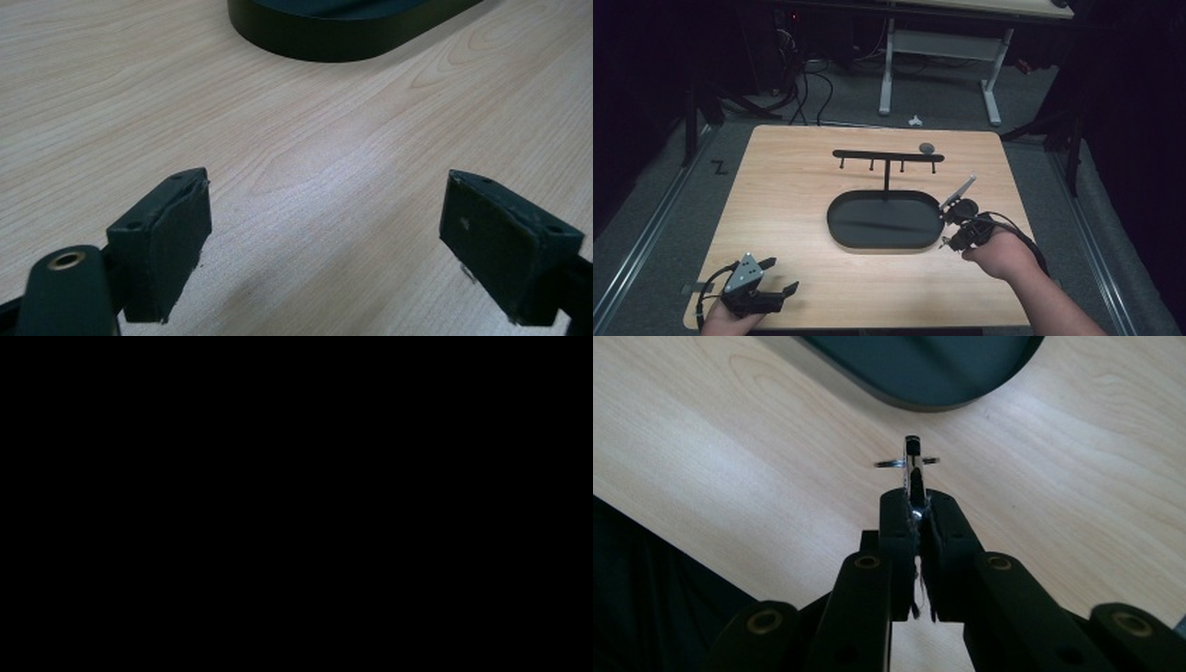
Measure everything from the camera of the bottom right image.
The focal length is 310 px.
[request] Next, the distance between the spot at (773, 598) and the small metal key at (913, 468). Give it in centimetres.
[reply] 17.9
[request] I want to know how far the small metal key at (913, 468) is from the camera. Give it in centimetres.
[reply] 10.8
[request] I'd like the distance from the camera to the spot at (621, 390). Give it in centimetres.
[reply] 21.4
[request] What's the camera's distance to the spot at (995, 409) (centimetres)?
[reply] 22.1
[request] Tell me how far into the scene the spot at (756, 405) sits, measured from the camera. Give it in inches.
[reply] 8.5
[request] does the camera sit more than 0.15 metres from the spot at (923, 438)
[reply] Yep
